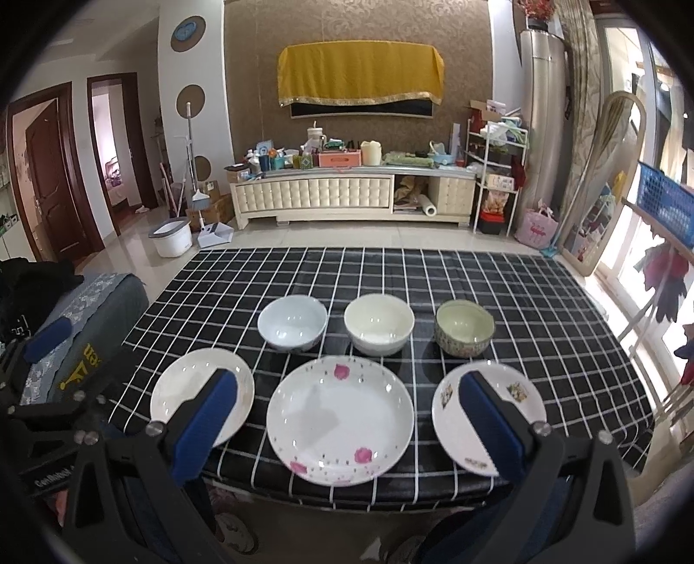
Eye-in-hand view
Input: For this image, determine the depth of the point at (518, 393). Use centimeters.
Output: Its depth is about 32.2 centimeters.
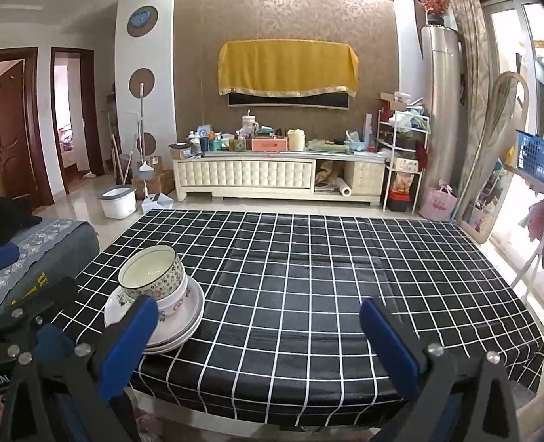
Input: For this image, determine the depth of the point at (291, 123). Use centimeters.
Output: Its depth is about 199.9 centimeters.
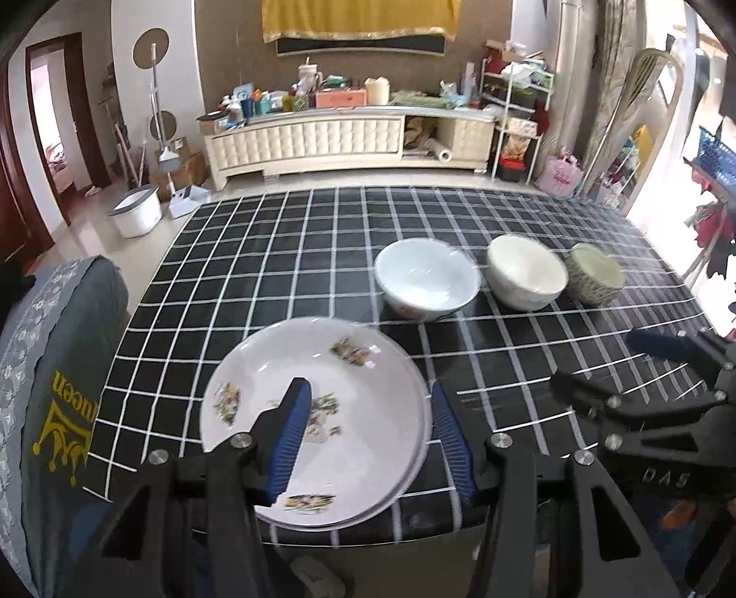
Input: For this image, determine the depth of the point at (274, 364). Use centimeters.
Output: Its depth is about 26.2 centimeters.
